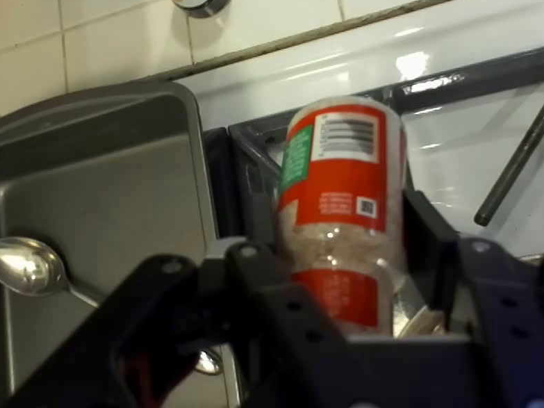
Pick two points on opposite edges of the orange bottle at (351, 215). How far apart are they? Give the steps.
Actual span: about 3.8 cm
Edge pixels: (278, 216), (402, 215)
Span in pixels = sqrt((402 - 278)^2 + (216 - 215)^2) = 124 px
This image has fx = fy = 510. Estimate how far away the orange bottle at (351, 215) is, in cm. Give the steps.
Distance from the camera = focal length * actual span / span in pixels = 510 * 3.8 / 124 = 15.6 cm
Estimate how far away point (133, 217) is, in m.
0.35
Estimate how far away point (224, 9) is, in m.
0.37
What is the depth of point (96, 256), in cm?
36.2
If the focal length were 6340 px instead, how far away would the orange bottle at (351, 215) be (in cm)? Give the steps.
Distance from the camera = focal length * actual span / span in pixels = 6340 * 3.8 / 124 = 194.3 cm
